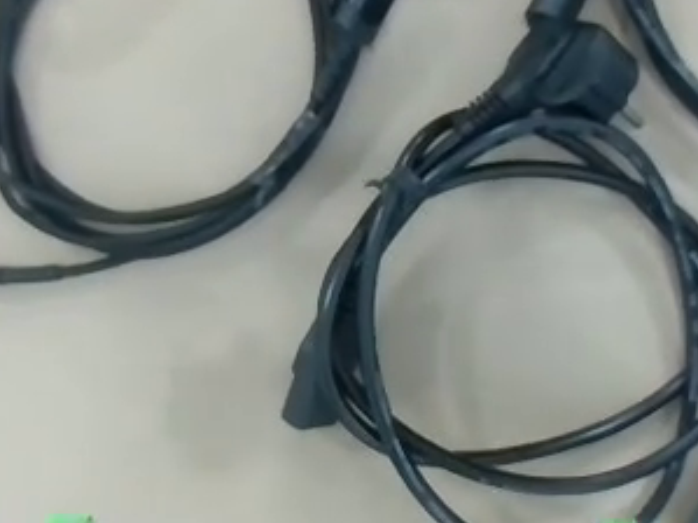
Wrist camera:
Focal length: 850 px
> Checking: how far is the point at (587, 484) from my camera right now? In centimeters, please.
Around 28.2 centimeters.
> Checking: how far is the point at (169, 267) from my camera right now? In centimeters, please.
Around 32.5 centimeters.
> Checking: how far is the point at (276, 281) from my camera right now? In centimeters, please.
Around 32.3 centimeters.
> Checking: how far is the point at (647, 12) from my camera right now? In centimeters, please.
Around 30.0 centimeters.
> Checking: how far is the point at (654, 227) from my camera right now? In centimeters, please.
Around 31.6 centimeters.
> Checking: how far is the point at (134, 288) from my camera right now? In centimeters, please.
Around 32.5 centimeters.
